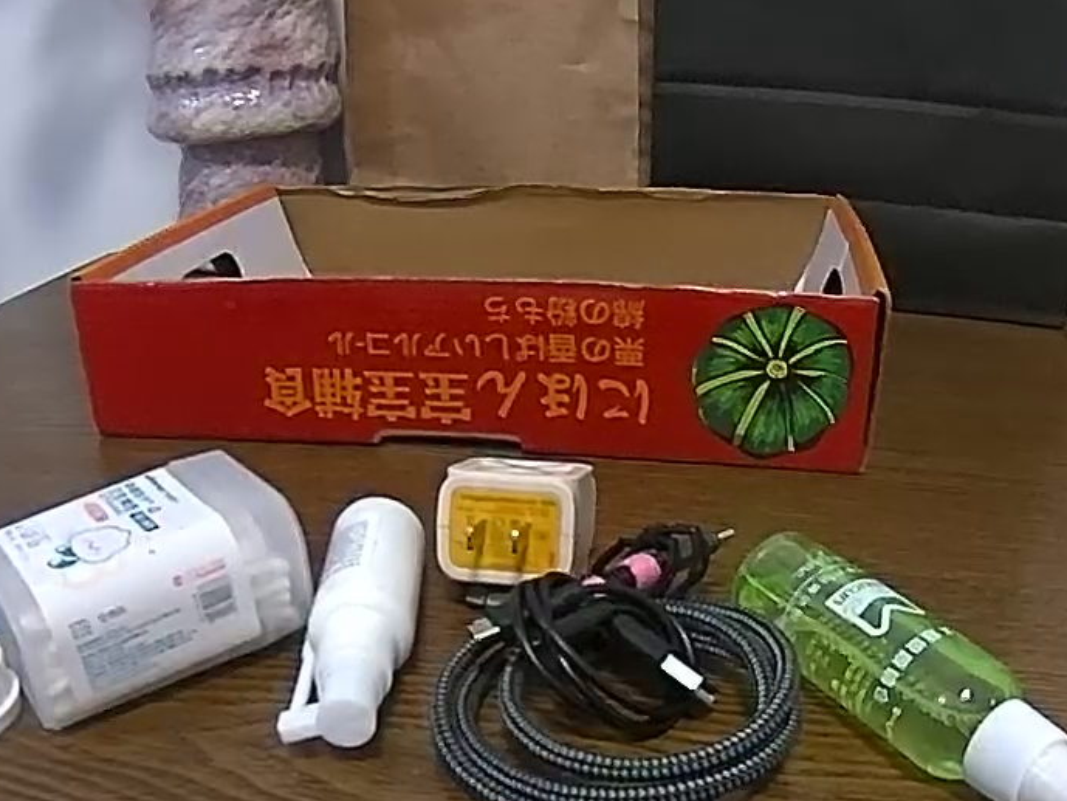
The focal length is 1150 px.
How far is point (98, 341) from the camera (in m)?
0.45
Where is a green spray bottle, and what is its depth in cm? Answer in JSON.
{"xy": [916, 680], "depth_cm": 25.9}
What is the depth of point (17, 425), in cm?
49.7
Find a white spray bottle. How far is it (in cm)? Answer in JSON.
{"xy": [364, 611], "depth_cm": 29.3}
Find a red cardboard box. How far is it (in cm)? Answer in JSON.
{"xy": [631, 324], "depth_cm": 41.3}
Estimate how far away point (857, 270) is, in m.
0.46
